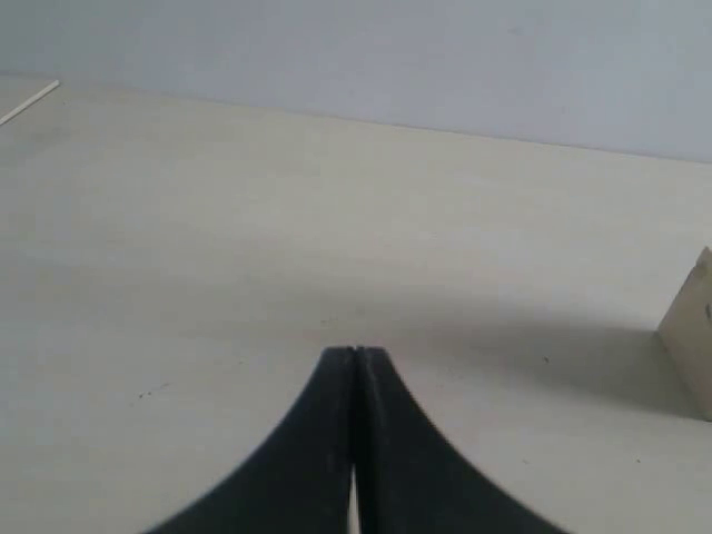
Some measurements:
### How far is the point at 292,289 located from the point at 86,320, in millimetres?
140 mm

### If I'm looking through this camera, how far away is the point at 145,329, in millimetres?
Depth: 366 mm.

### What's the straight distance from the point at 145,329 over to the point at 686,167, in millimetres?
~641 mm

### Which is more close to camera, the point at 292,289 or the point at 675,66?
The point at 292,289 is closer to the camera.

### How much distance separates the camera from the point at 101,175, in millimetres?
Close to 518 mm.

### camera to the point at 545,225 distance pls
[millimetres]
Somewhere near 530 mm.

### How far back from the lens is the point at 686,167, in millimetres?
It's roughly 672 mm from the lens.

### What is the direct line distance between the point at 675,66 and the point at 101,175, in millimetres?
Approximately 613 mm.

